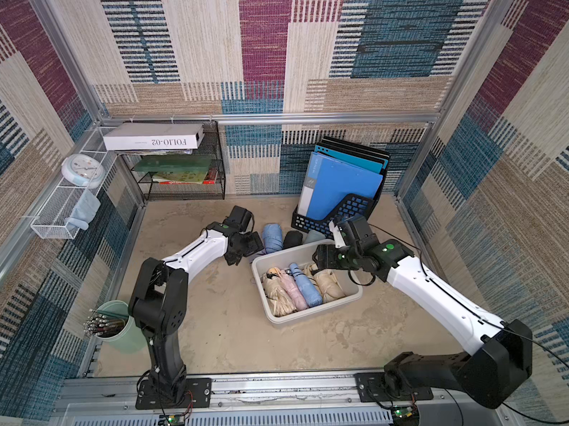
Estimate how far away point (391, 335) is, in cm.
84.9
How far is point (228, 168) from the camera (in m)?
1.154
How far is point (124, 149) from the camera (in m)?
0.809
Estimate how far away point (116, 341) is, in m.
0.712
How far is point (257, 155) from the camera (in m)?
1.114
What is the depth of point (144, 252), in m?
1.050
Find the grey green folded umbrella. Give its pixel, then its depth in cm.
(312, 235), 105.1 cm
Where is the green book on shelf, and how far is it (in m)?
(146, 163), 0.994 m
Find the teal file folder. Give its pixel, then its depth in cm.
(375, 163), 89.7 cm
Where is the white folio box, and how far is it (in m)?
(125, 135), 0.811 m
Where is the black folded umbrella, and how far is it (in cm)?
(293, 238), 106.3 cm
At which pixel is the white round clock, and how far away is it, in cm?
(87, 170), 77.0 cm
